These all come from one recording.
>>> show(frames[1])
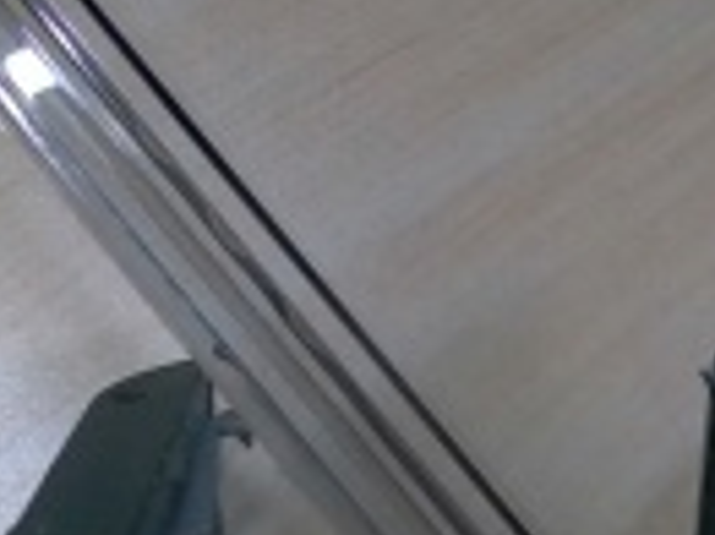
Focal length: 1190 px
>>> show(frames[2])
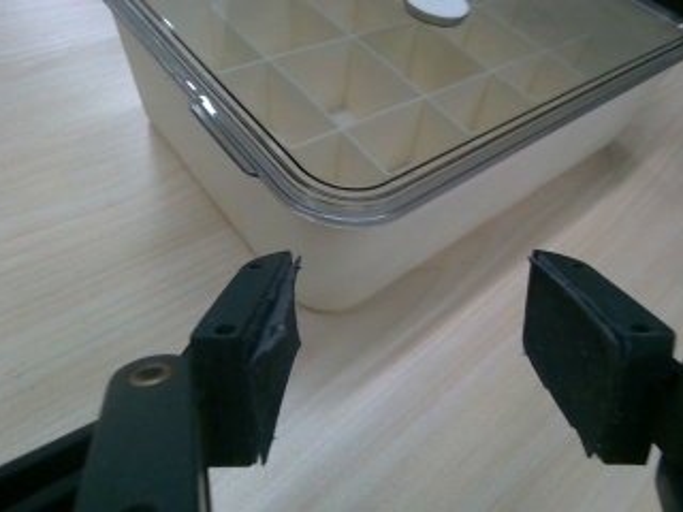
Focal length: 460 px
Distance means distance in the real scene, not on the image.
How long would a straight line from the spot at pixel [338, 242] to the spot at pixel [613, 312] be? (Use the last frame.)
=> 4.0 in.
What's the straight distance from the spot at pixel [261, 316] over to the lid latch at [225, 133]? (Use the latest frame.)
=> 4.0 in.
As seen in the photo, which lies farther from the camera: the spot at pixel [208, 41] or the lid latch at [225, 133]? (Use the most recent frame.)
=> The spot at pixel [208, 41].
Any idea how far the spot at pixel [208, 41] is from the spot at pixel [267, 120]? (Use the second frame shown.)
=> 2.5 in.
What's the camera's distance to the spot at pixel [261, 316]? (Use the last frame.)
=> 3.1 in.
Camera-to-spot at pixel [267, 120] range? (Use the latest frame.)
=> 10.6 in.
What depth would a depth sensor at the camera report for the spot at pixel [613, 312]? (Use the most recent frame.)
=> 2.9 in.
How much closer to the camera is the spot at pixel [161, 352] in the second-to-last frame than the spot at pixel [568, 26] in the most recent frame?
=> 8.0 in.
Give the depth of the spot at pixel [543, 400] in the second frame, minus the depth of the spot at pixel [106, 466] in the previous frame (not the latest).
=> 5.1 in.
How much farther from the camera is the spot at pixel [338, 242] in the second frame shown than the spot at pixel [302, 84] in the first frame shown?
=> 0.9 in.
